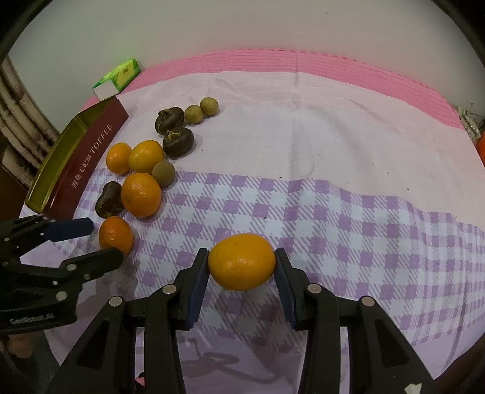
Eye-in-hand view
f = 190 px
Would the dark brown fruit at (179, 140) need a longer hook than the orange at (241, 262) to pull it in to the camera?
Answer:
yes
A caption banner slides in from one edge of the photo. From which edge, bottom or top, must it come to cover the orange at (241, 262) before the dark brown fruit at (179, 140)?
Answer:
bottom
